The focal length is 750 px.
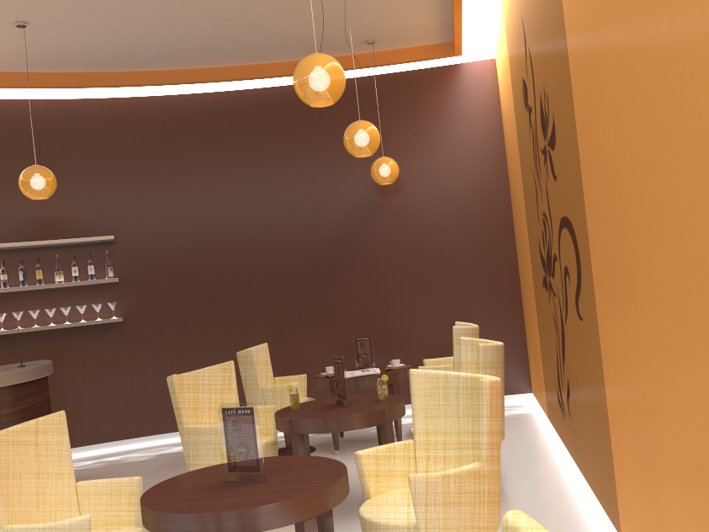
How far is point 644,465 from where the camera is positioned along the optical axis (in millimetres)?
2880

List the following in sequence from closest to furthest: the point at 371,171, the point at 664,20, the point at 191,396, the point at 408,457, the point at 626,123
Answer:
the point at 664,20 < the point at 626,123 < the point at 408,457 < the point at 191,396 < the point at 371,171

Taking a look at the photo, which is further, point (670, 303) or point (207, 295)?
point (207, 295)

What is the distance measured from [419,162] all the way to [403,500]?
546cm

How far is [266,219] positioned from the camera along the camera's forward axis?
838cm

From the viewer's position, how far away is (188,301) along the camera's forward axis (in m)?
8.26

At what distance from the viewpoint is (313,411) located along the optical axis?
16.0ft

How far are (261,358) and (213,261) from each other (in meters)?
1.61

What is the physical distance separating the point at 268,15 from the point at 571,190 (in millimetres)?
3953

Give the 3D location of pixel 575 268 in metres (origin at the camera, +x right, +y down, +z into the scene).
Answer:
(1.22, 0.02, 4.11)

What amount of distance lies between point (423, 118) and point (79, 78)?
145 inches

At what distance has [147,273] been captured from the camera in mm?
8194

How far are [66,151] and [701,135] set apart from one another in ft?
24.3

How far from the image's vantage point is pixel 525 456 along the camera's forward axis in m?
5.77

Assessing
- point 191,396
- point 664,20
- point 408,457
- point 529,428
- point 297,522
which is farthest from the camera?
point 529,428

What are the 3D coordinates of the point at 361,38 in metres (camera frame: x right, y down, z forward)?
(0.07, -2.34, 7.73)

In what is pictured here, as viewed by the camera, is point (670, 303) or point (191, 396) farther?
point (191, 396)

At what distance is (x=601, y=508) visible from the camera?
4333 mm

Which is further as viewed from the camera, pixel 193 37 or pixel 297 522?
pixel 193 37

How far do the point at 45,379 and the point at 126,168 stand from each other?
106 inches

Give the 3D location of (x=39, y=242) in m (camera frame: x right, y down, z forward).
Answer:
(-3.21, -0.24, 7.66)

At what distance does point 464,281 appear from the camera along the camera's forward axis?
824cm

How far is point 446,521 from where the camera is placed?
2966 millimetres
